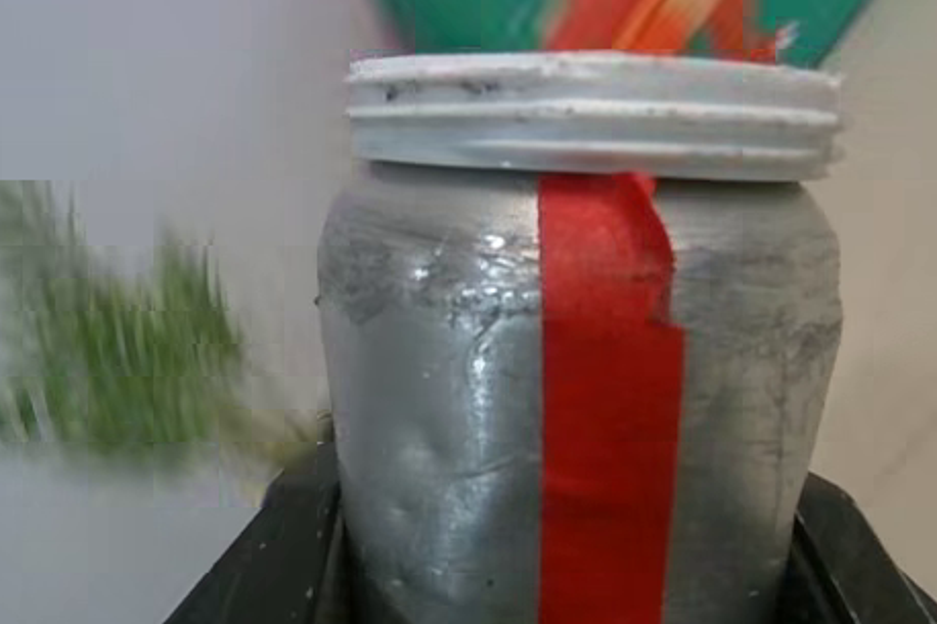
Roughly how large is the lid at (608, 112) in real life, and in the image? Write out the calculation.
Actual size: about 3.9 cm
Endpoints: (351, 101), (840, 123)
Size in pixels = sqrt((840 - 351)^2 + (123 - 101)^2) = 489 px
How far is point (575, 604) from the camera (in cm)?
6.3
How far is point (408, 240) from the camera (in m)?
0.061
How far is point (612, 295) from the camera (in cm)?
5.7
